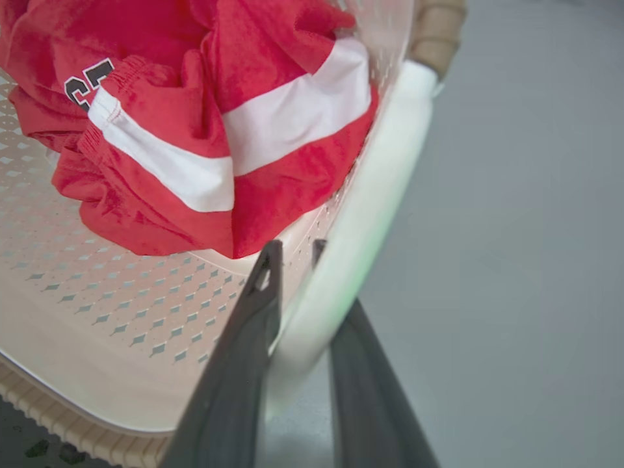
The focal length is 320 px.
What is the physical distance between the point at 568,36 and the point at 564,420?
46.6cm

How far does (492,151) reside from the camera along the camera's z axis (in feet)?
1.393

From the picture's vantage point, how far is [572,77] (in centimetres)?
41.7

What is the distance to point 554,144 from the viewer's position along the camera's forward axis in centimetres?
42.1

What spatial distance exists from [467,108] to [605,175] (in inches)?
7.77

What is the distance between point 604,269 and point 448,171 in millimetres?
230

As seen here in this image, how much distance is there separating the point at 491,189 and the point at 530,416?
0.265 metres

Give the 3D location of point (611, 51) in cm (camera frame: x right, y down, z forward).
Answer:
(39.0, -23.8, 41.3)

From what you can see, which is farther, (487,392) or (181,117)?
(487,392)

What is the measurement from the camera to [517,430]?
1.142 feet

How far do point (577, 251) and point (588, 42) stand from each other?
271 millimetres

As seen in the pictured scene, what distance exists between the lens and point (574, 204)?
0.420m

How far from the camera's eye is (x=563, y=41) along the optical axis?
16.36 inches

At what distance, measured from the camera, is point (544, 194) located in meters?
0.422

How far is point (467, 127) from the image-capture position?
1.394 feet

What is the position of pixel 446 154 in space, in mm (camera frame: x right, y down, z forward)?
(175, -104, 426)

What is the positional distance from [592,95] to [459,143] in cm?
18.3

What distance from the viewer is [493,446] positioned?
348 mm

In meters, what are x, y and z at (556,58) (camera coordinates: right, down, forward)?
(0.317, -0.227, 0.417)
